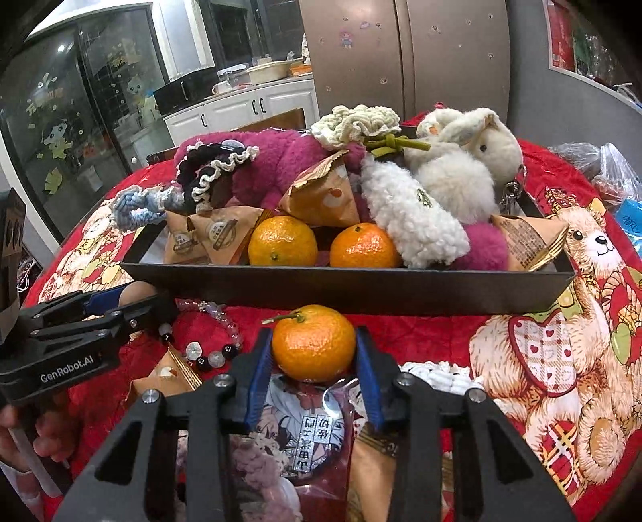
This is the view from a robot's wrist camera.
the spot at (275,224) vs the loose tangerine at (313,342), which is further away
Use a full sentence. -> Checking the spot at (275,224) against the loose tangerine at (313,342), the farther from the camera turns out to be the spot at (275,224).
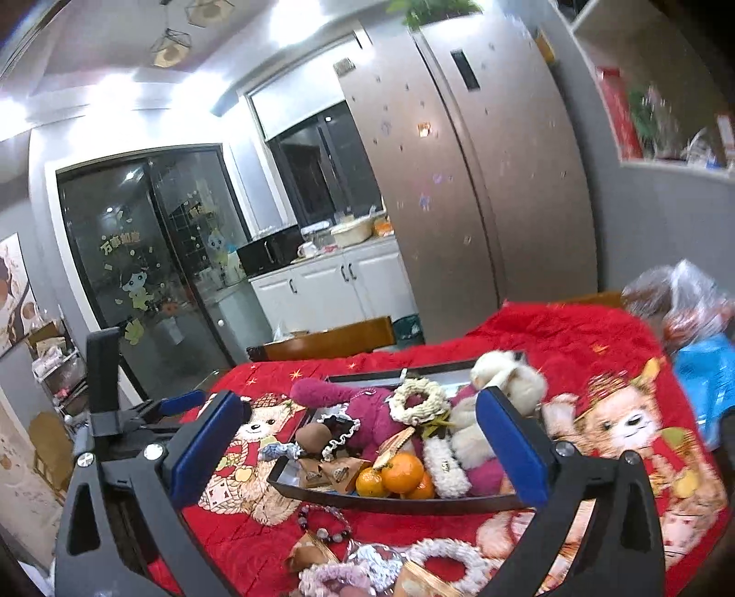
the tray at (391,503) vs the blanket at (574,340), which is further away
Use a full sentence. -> Checking the tray at (391,503) against the blanket at (574,340), the farther from the camera turns out to be the blanket.
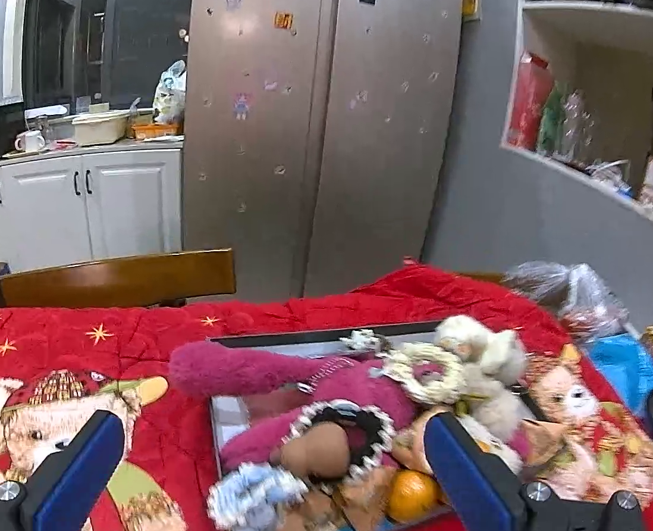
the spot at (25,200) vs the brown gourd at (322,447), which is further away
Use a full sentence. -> Checking the spot at (25,200) against the brown gourd at (322,447), the farther from the camera turns out to be the spot at (25,200).
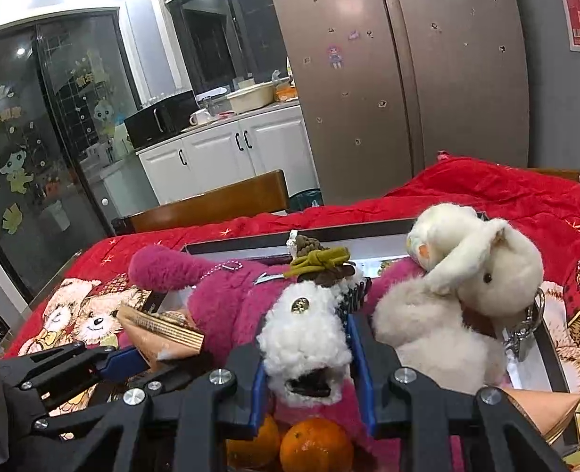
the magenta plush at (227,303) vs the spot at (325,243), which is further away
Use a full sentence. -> Checking the magenta plush at (227,303) against the spot at (325,243), the farther from the camera turns out to be the spot at (325,243).
